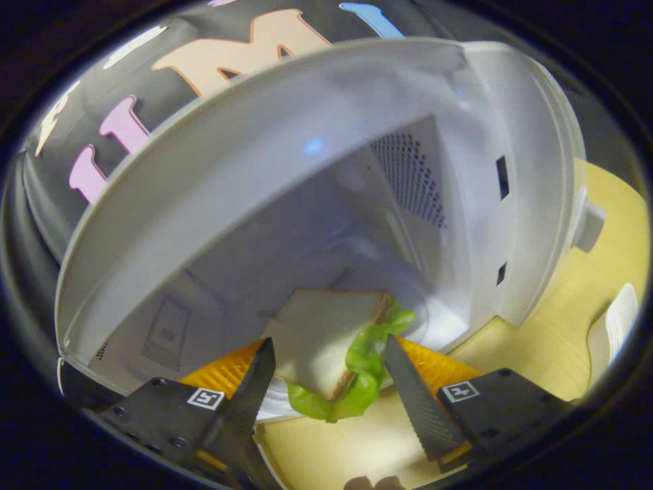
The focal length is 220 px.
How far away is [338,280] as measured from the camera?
0.28 meters

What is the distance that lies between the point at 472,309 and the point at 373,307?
0.08 metres

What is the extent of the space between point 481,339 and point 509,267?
10.7cm

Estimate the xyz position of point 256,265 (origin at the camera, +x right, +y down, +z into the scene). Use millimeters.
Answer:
(-112, 37, 337)

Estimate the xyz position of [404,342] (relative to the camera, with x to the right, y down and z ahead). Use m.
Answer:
(0.049, 0.070, 0.119)

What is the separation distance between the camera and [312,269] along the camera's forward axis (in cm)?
31.7

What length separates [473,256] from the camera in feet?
0.33

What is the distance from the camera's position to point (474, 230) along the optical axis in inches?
3.51

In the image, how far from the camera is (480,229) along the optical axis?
89mm

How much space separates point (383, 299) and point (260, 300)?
0.21 meters

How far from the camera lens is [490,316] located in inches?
5.87

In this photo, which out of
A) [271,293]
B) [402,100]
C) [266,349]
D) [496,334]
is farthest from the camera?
[271,293]

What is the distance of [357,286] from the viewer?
0.836 feet

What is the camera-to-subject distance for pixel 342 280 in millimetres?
274

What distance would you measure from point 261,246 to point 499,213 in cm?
30.8

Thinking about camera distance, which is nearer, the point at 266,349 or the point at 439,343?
the point at 266,349

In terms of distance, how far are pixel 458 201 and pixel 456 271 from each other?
6.3 centimetres

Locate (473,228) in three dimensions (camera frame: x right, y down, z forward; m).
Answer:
(0.071, -0.010, 0.089)

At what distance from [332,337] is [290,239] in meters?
0.21

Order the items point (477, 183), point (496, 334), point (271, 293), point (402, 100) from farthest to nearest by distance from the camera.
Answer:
1. point (271, 293)
2. point (496, 334)
3. point (477, 183)
4. point (402, 100)

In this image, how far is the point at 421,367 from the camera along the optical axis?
8.8 cm

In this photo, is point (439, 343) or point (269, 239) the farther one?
point (269, 239)

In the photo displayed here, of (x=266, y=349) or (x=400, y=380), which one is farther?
(x=266, y=349)
